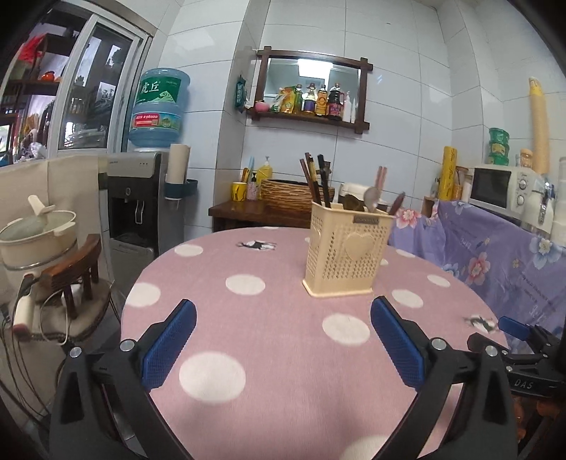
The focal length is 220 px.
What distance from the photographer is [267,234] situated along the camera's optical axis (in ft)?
2.205

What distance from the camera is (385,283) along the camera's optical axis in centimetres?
43.3

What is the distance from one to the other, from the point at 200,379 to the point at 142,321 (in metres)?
0.124

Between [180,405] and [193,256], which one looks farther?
[193,256]

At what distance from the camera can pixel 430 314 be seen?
31.8 centimetres

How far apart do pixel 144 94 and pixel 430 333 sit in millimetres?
1202

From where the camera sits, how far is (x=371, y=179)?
50.78 inches

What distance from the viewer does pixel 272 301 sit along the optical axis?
33.5cm

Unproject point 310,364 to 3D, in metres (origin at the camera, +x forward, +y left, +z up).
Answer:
(0.217, -0.031, -0.145)

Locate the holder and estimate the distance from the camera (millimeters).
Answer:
(345,253), 343 millimeters

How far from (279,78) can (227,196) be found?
34.02 inches

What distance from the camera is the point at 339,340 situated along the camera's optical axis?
0.259 m

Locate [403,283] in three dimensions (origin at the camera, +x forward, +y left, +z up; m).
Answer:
(0.437, -0.276, -0.106)

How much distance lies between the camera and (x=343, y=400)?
16.7 centimetres

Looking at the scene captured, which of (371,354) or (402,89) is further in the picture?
(402,89)

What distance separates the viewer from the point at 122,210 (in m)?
0.794

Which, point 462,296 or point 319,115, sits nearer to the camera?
point 462,296

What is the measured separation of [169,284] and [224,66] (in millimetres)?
1054
